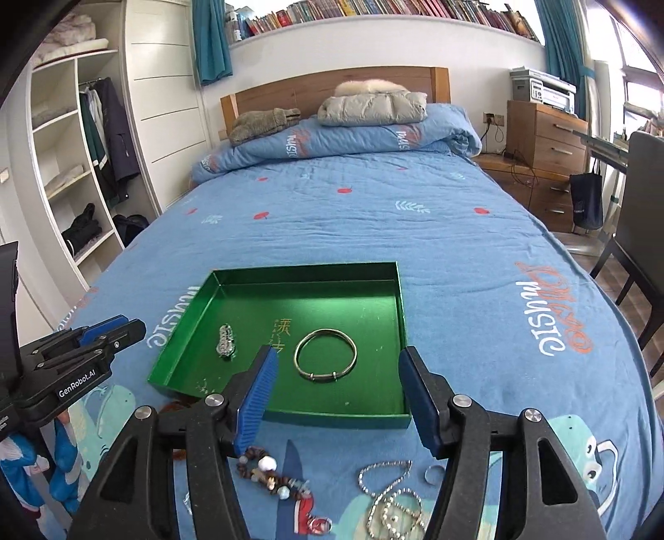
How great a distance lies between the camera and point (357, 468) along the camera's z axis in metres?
0.18

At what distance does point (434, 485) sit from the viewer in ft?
0.52

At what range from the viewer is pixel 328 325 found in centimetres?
31.9

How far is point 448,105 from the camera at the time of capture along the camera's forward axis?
1.14 m

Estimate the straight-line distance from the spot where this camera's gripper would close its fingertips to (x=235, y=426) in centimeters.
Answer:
7.1

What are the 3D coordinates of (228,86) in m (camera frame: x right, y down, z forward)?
(-0.807, -1.444, 1.335)

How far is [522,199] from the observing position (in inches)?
47.77

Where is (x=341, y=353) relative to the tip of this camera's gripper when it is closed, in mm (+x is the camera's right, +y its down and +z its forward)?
(2, 43, 155)

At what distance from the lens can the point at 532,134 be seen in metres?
1.00

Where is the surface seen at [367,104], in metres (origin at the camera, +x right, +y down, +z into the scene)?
(0.141, -0.852, 0.999)

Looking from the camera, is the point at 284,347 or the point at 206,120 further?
the point at 206,120

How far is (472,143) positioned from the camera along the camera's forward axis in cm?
102.1

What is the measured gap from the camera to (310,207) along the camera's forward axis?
643 mm

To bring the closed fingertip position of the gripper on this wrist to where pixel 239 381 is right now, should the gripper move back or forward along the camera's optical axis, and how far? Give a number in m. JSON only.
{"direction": "back", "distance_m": 0.042}

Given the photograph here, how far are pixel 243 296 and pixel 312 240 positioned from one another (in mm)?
189

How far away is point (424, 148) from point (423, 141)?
42mm

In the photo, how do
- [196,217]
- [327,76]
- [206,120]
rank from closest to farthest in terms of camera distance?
1. [196,217]
2. [327,76]
3. [206,120]

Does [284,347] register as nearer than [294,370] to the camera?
No

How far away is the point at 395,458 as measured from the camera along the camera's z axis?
186 millimetres

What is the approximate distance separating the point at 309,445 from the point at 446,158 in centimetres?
122.9

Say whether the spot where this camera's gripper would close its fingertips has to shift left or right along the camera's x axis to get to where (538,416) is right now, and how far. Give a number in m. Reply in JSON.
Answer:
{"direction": "right", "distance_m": 0.067}

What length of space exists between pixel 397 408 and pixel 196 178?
1.51 m

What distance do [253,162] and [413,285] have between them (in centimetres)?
119.9

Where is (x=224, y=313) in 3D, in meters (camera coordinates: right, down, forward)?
(-0.171, 0.045, 0.358)

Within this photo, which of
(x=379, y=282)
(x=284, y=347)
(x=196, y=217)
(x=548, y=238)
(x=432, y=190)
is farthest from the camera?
(x=196, y=217)

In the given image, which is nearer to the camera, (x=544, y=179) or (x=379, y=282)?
(x=379, y=282)

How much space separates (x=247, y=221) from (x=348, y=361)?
19.47 inches
